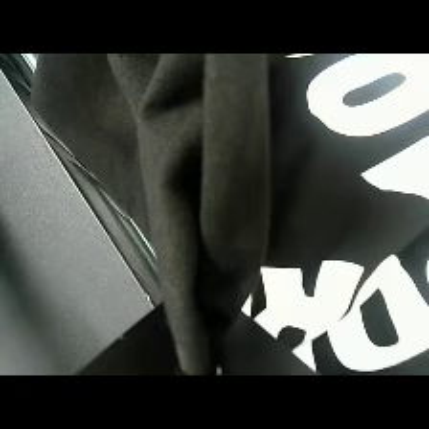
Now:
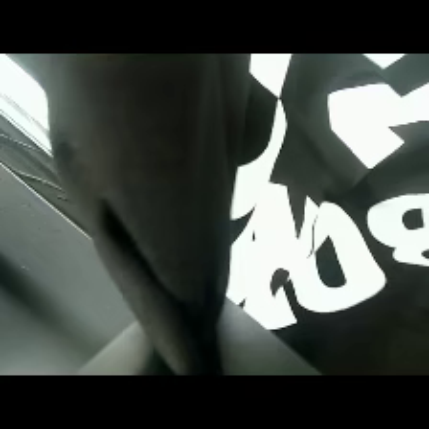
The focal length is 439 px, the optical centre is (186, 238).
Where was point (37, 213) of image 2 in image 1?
[46, 174]
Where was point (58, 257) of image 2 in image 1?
[49, 221]
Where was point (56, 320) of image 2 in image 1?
[21, 290]
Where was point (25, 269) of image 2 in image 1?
[14, 228]
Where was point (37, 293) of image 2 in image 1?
[14, 257]
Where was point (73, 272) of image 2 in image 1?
[57, 240]
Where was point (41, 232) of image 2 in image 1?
[43, 193]
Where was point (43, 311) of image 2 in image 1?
[12, 277]
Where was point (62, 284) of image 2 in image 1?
[42, 250]
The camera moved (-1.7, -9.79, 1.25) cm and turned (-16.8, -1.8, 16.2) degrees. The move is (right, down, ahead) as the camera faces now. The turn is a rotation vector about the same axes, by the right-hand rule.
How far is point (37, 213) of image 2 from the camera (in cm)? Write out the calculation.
Same point in image 1: (46, 174)
Lens distortion: small
Corrected for the turn = (46, 174) rotated by (16.8, 1.8, -16.2) degrees = (19, 80)
Disparity in y = 80 - 213 = -133 px
Pixels from centre = 80 - 238 = -158 px
Depth = (focal length * move down - pixels from centre * move ahead) / disparity = (439 * (-9.79) - (-158) * 1.25) / (-133) = (-4297.81 - (-197.5)) / (-133) = -4100.31 / (-133) = 30.8 cm
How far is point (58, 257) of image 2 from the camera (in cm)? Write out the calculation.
Same point in image 1: (49, 221)
Lens distortion: small
Corrected for the turn = (49, 221) rotated by (16.8, 1.8, -16.2) degrees = (41, 129)
Disparity in y = 129 - 257 = -128 px
Pixels from centre = 129 - 238 = -109 px
Depth = (focal length * move down - pixels from centre * move ahead) / disparity = (439 * (-9.79) - (-109) * 1.25) / (-128) = (-4297.81 - (-136.25)) / (-128) = -4161.56 / (-128) = 32.5 cm
